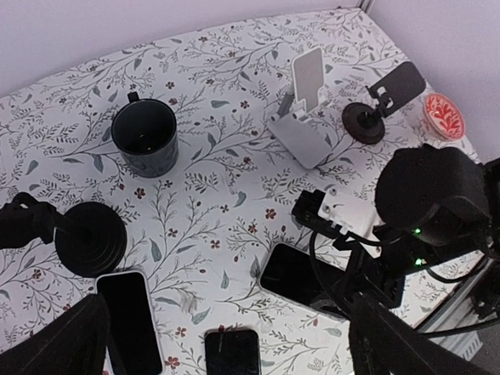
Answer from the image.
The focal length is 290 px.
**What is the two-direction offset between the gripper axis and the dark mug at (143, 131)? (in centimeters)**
You'd move 13.2 centimeters left and 4.9 centimeters down.

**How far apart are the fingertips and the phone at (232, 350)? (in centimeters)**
I'd put it at 30.1 centimeters.

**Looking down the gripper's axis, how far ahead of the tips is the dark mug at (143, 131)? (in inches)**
14.0 inches in the pointing direction.

